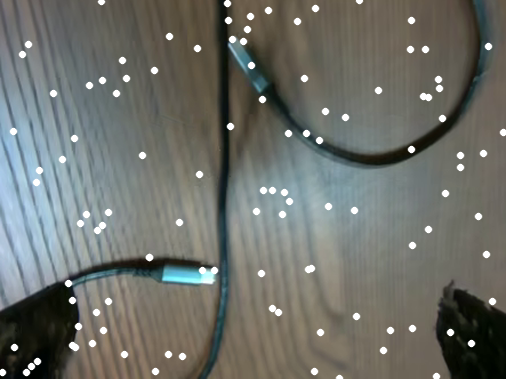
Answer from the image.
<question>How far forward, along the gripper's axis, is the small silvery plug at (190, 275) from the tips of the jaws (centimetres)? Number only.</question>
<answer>8.9</answer>
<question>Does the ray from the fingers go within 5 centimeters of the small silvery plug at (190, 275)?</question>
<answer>Nope</answer>
